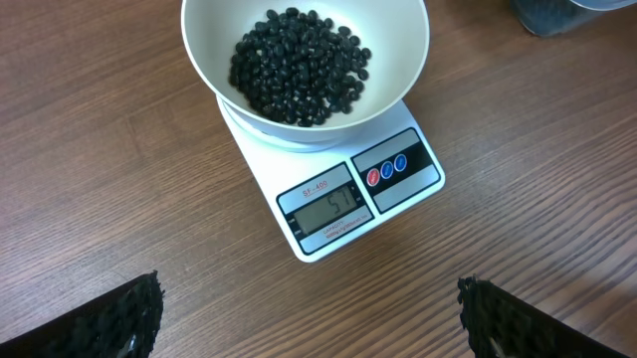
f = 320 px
**Which side would I find the small white scale at pixel (x=341, y=184) on relative to my fingers, left or right?**
right

**How far must I translate sideways so my jaws align with the white bowl at pixel (x=388, y=23) (cm)? No need to be exact.**
right 6

**What's the image-vertical offset of the white bowl at pixel (x=388, y=23) from the gripper's line in the wrist camera (cm)? No need to be exact.**
up 7

**Would moving the gripper 40 cm in its pointing direction leave it still before the small white scale at pixel (x=341, y=184)?**
no

**what is distance of the white bowl at pixel (x=388, y=23) to the camera
(in cm) No need to be exact. Leave out the unit.**
26

